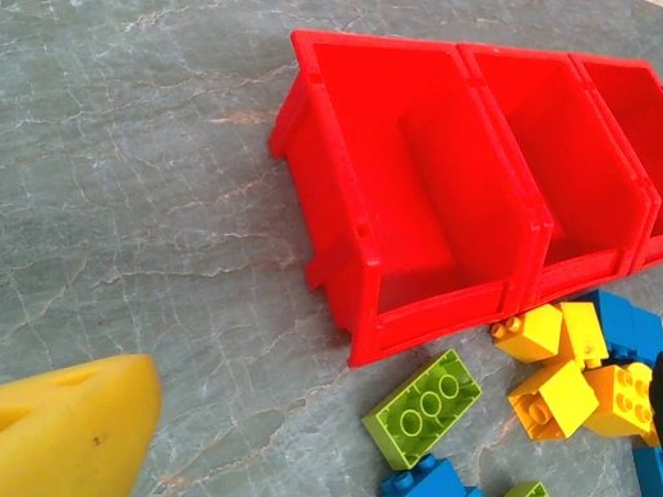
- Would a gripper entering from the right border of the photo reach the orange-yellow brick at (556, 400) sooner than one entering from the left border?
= yes
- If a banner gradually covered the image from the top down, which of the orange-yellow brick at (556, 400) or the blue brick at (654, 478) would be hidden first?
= the orange-yellow brick
